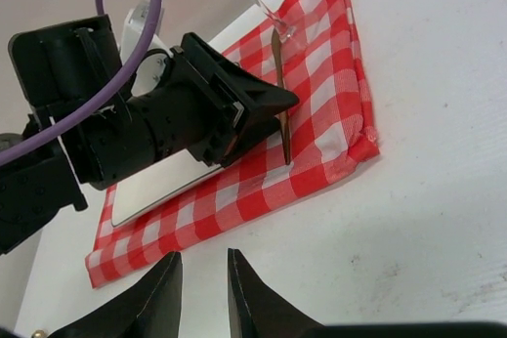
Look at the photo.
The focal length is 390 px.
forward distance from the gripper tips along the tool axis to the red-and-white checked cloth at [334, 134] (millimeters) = 173
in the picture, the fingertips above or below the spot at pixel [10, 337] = above
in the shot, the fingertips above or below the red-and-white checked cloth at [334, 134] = below
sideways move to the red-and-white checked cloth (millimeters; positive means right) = 104
